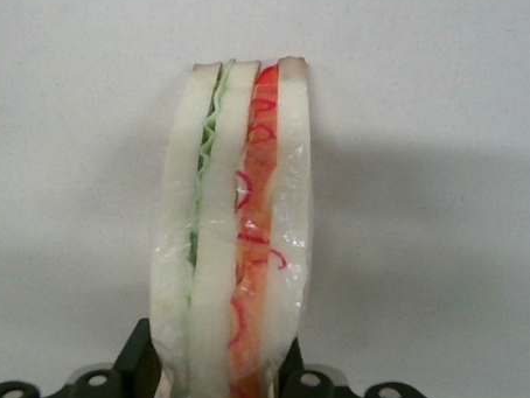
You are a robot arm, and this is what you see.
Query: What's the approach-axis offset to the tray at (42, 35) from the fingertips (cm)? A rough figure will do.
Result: 4 cm
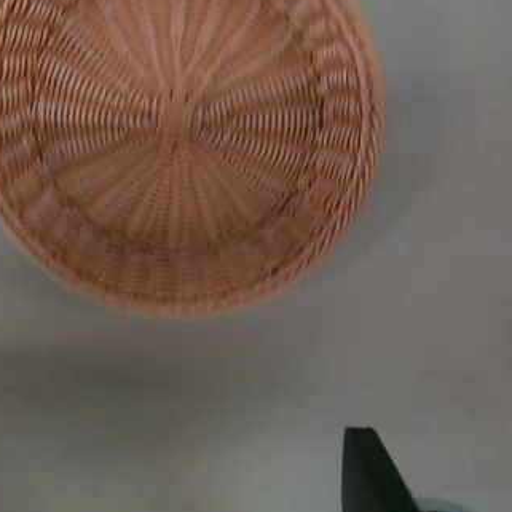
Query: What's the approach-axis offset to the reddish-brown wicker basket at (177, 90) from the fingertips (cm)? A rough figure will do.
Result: 32 cm
